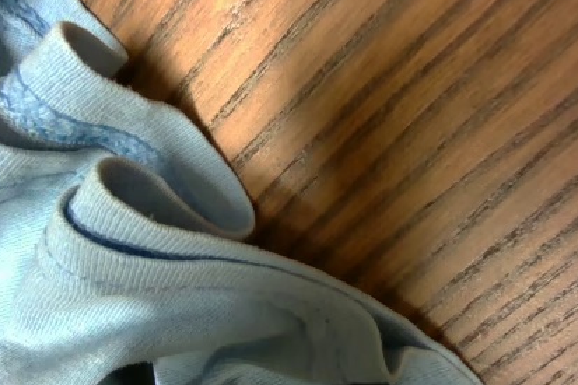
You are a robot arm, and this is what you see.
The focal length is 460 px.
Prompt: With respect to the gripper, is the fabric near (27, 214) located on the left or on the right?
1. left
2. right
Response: 1.

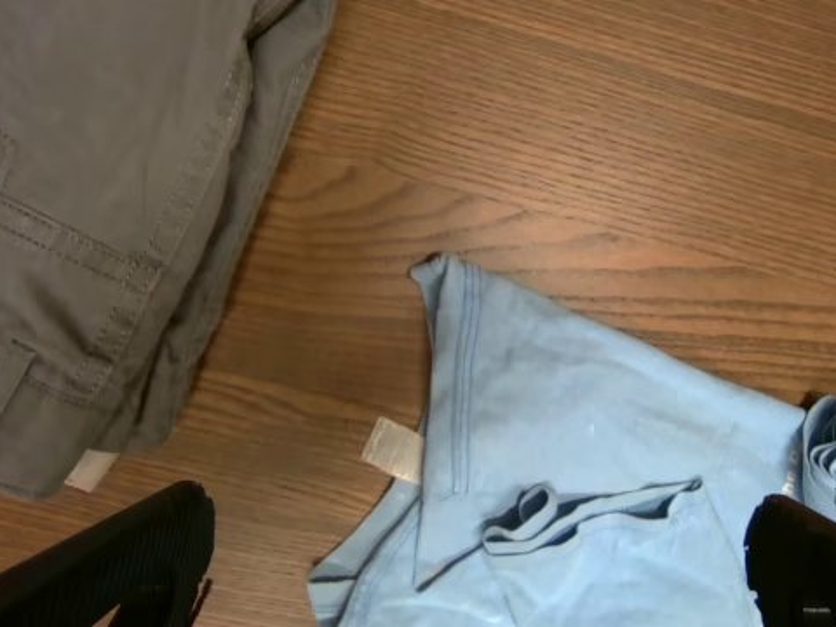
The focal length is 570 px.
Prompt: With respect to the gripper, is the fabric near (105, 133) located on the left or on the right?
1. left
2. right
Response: 1.

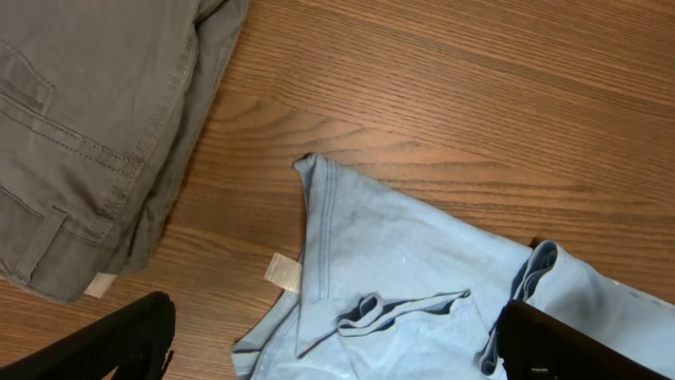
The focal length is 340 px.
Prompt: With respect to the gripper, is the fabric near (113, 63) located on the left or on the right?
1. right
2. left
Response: 2.

